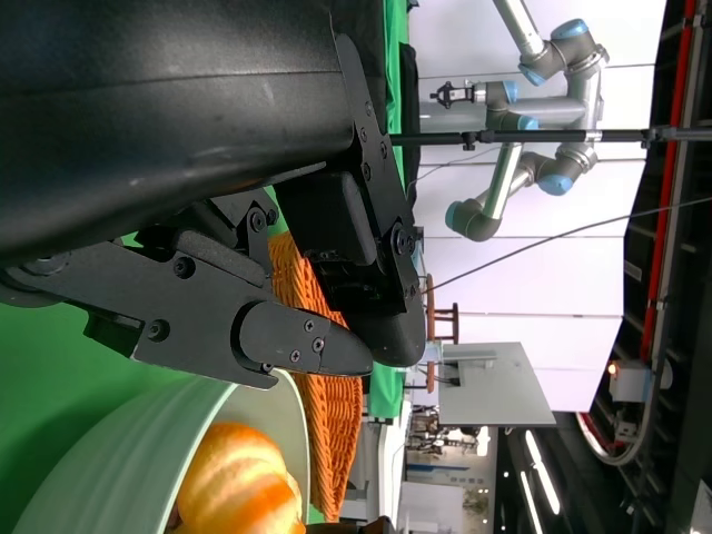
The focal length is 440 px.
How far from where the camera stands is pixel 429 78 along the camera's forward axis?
2.019 meters

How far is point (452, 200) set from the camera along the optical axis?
7.072 ft

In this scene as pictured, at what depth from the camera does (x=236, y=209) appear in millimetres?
111

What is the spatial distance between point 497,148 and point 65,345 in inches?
80.20

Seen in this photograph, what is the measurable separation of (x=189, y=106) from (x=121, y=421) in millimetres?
169

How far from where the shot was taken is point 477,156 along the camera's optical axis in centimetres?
203.4

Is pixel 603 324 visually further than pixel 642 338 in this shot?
No

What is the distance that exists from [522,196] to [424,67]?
0.771m

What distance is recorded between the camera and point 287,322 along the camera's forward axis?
0.365 ft

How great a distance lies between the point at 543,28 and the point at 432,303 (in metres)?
1.401

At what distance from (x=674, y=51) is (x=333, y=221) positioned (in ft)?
18.916

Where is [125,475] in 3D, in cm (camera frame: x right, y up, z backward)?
(-8.7, -7.6, -15.6)

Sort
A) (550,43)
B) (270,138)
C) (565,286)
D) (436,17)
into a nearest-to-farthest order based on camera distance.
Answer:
1. (270,138)
2. (550,43)
3. (436,17)
4. (565,286)

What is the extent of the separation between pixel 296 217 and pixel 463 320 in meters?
2.275

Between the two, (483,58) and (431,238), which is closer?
(483,58)

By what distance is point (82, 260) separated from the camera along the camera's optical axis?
0.217ft

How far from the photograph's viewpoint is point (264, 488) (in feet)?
0.768

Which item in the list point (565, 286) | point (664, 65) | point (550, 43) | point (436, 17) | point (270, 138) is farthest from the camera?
point (664, 65)

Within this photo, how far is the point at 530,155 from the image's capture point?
1787mm

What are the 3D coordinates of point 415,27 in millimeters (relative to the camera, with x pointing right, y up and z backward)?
(235, 1094, -1957)

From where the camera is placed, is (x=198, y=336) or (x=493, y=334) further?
(x=493, y=334)

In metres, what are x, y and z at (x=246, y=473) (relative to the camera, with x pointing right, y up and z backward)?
(-0.064, -0.112, -0.235)

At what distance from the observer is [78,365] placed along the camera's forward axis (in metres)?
0.223
